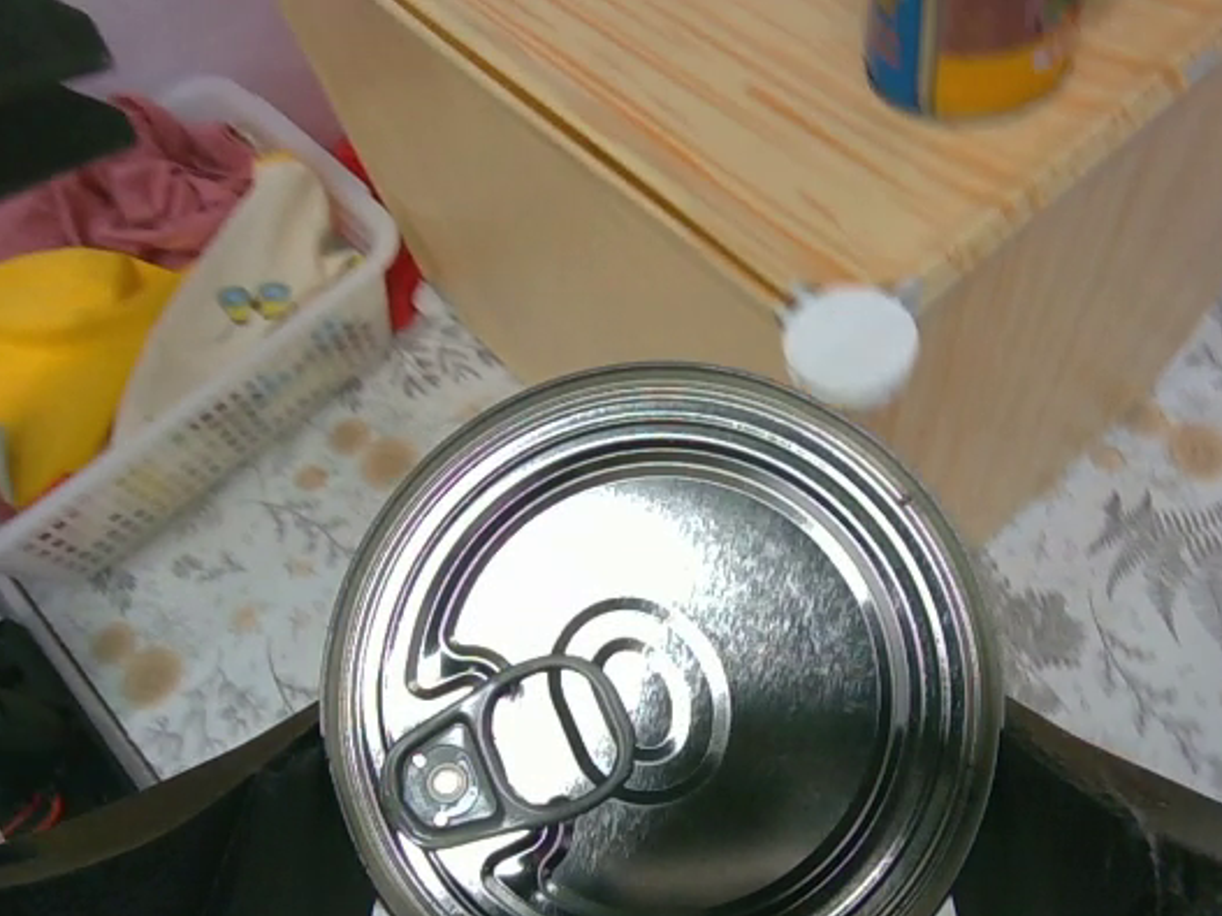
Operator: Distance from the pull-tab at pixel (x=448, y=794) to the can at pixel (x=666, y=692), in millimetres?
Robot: Somewhere around 28 millimetres.
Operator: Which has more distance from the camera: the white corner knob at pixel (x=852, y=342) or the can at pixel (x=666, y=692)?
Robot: The white corner knob is the more distant one.
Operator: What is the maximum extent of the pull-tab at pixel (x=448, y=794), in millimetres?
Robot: It's about 30 millimetres long.
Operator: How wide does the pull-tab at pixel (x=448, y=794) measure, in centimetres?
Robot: Something like 1.8 centimetres.
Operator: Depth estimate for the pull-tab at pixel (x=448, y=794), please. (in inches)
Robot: I'd estimate 4.2 inches.
